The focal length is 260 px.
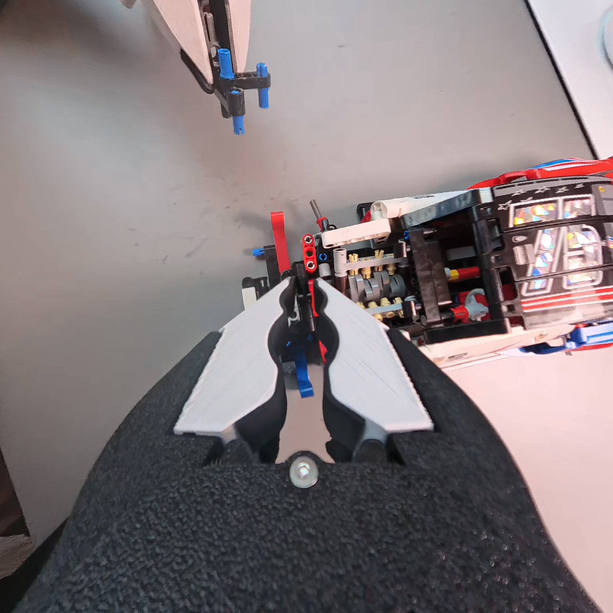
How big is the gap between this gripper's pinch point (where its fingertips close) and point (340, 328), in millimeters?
61

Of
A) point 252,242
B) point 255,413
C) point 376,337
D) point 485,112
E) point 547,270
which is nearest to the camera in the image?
point 255,413

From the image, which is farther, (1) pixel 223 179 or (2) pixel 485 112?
(2) pixel 485 112

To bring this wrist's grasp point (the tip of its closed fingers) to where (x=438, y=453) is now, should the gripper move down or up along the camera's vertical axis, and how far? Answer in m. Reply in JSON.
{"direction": "down", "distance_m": 0.048}

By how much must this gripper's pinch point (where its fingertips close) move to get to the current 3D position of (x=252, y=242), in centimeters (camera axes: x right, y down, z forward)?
(-3.9, -3.1, 3.2)

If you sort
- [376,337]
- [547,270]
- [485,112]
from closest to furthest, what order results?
[376,337], [547,270], [485,112]

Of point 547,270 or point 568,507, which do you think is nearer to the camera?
point 547,270

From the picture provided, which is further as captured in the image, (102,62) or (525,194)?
(102,62)

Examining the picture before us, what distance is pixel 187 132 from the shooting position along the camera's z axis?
18.8cm

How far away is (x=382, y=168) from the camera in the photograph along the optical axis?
7.76 inches

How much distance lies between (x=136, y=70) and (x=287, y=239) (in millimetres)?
166

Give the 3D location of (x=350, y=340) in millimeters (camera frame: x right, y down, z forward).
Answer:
(16, 12, 91)

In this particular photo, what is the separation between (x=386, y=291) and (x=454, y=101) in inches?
7.12

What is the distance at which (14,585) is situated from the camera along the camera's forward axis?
0.139 m

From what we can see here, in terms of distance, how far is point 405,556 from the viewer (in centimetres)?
4.1

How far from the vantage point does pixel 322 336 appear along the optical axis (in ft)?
0.356

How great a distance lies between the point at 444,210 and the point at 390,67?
0.515 feet

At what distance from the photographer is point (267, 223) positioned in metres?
0.187

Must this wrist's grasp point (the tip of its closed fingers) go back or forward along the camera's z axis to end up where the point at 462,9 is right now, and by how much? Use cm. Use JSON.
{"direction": "forward", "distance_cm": 6.1}

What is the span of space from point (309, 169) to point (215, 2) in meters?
0.099

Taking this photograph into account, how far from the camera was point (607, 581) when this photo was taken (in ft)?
0.598

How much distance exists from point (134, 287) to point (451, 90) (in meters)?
0.285

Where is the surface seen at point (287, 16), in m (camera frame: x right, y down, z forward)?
(-0.015, -0.227, 0.201)

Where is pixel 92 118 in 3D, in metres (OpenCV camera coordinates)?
(-0.152, -0.134, 0.183)

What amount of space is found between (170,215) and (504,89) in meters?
0.283

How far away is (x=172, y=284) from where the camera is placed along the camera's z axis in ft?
0.583

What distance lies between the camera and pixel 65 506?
0.160m
